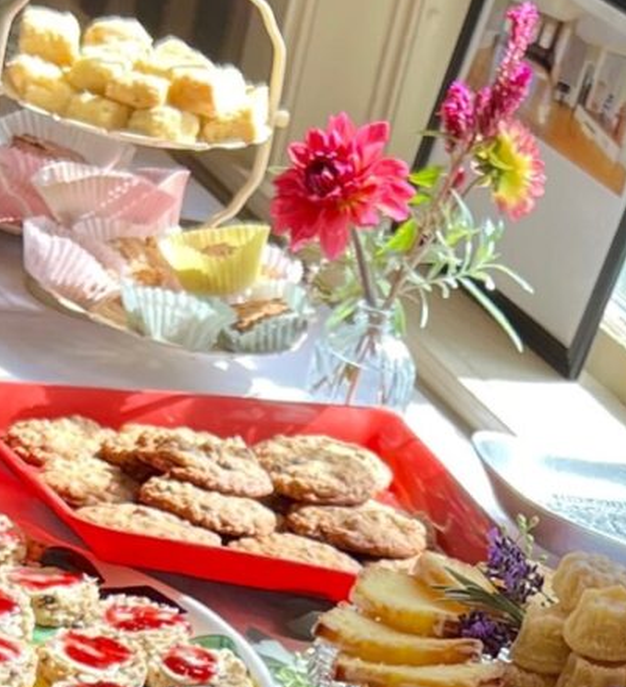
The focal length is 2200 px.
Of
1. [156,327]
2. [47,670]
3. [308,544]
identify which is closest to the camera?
[47,670]

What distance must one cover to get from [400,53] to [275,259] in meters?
0.42

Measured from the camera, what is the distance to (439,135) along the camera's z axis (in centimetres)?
165

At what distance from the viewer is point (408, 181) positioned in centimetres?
169

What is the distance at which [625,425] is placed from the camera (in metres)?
1.90

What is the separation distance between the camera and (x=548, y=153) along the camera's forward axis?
198 centimetres

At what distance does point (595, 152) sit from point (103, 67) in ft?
1.42

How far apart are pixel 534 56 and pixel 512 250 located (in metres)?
0.18

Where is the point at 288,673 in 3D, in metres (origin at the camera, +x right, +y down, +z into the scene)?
(-0.02, 0.20, 1.32)

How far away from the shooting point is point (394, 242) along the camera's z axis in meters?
1.71

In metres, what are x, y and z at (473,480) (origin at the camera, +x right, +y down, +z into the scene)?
(0.13, 0.11, 1.73)

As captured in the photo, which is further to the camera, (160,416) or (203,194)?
(203,194)

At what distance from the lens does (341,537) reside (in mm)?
1489

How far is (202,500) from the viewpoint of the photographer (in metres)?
1.48

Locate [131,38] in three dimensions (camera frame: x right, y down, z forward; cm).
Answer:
(-16, -28, 199)

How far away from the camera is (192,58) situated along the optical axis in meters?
1.98

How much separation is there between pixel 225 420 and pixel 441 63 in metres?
0.74

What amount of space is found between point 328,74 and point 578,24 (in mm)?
391

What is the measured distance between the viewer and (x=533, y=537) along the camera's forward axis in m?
1.56

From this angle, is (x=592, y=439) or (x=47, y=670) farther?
(x=592, y=439)

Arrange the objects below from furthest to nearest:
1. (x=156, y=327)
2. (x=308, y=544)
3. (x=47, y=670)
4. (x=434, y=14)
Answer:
(x=434, y=14), (x=156, y=327), (x=308, y=544), (x=47, y=670)

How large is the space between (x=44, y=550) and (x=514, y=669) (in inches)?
15.0
